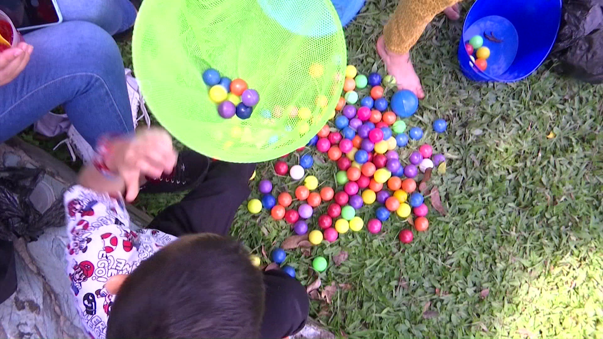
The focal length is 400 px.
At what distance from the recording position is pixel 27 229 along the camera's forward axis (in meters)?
1.25

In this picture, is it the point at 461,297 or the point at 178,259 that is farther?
the point at 461,297

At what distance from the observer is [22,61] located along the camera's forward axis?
3.07 ft

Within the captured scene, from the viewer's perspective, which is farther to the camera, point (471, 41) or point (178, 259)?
point (471, 41)

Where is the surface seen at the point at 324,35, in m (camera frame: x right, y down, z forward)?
(0.07, -0.44, 1.33)

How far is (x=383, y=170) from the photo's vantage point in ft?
5.65

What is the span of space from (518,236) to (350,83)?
1022 millimetres

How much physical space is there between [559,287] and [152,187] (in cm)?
180

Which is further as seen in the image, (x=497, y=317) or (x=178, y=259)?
(x=497, y=317)

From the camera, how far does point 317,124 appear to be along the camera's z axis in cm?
130

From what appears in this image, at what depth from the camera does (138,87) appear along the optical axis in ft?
5.17

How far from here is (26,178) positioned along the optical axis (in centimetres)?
133

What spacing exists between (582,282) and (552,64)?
1.01m

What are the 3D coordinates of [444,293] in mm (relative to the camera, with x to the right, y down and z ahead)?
(622, 539, 1758)

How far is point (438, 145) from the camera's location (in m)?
1.85

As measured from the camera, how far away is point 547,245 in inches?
71.9

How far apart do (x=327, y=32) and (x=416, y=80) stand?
0.68 m

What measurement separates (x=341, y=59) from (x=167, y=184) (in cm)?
80

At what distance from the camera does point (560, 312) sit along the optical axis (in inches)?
70.5

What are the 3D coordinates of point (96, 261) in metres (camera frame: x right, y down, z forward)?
(-0.54, 0.24, 1.07)

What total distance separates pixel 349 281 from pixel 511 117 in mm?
1074
